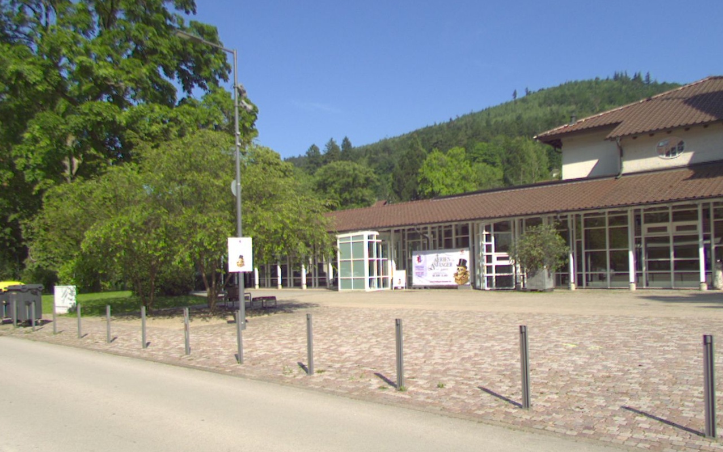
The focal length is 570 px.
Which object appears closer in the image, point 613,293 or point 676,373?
point 676,373

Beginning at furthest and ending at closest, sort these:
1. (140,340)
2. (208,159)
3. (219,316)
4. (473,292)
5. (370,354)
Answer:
(473,292) → (219,316) → (208,159) → (140,340) → (370,354)

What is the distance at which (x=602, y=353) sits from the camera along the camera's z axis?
9.16m

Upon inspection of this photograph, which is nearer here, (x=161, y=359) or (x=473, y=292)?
(x=161, y=359)

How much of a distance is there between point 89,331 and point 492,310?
12086mm

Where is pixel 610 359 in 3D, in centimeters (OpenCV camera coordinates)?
(382, 199, 873)

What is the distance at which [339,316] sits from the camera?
1712cm

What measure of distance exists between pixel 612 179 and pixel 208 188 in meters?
20.1

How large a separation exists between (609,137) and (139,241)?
2478cm

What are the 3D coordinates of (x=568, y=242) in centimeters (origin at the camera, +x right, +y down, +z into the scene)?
(929, 76, 2586)

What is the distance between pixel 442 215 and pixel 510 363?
20518 millimetres

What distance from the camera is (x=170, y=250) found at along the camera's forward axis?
1720 cm

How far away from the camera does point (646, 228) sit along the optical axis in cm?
2345

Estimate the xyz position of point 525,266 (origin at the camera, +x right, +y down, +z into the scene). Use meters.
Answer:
(6.74, 1.64, 23.53)

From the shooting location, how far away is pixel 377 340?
1169 centimetres

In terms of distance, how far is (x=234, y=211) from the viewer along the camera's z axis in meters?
16.8

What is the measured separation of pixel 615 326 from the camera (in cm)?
1194

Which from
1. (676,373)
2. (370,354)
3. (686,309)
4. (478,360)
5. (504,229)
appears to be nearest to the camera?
(676,373)

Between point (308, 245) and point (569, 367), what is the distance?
11260 mm

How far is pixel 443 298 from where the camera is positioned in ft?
77.8

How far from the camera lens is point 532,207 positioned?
84.4 feet

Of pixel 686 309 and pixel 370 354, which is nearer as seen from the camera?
pixel 370 354

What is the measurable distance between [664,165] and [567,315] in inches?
602
